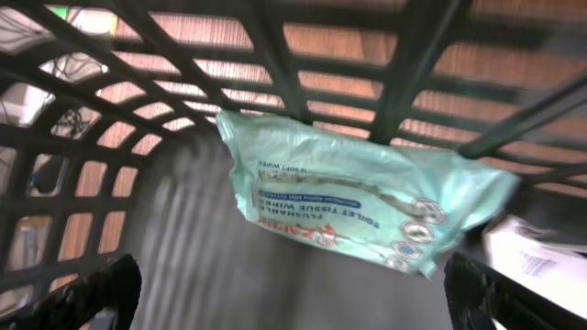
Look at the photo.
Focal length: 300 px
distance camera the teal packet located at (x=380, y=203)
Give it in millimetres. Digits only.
134
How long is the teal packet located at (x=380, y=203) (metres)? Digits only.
0.114
